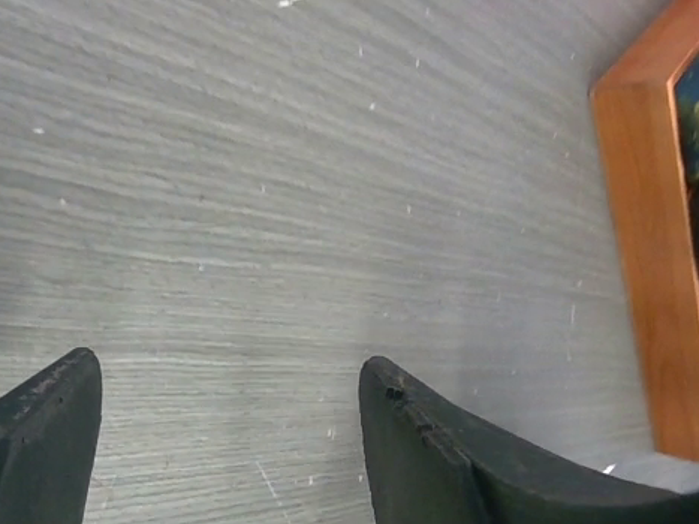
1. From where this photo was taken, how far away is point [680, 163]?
18.5 inches
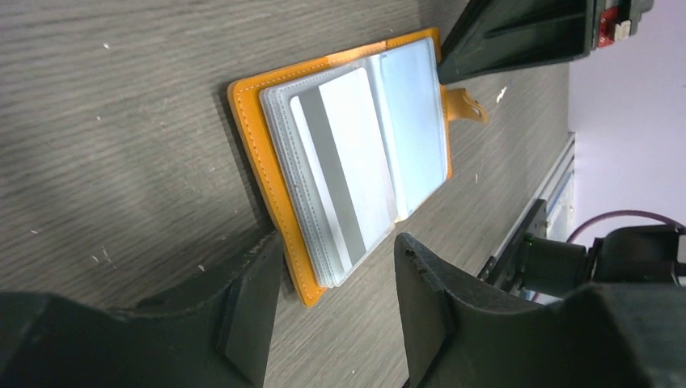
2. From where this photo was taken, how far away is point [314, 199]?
5.9 inches
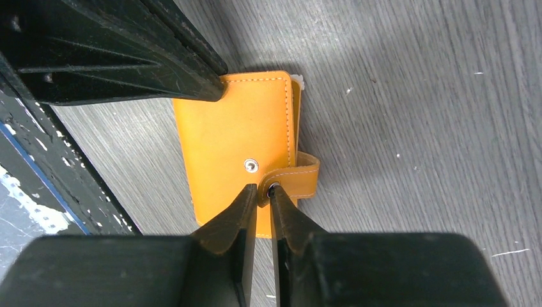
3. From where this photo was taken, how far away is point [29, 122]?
9.1 inches
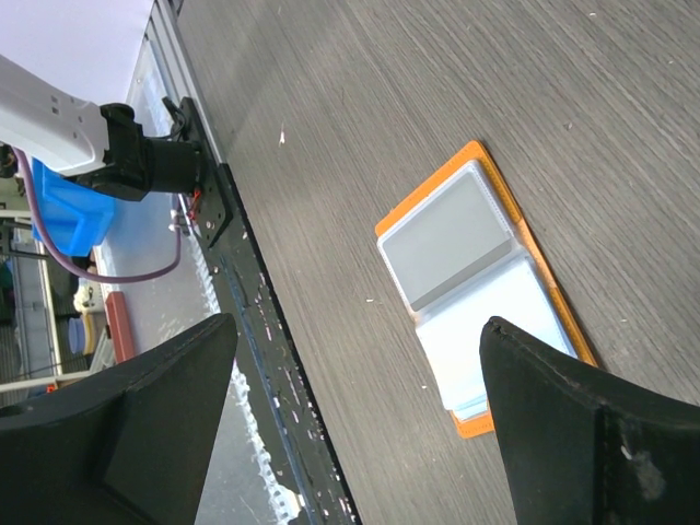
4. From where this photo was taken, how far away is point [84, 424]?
2.8 inches
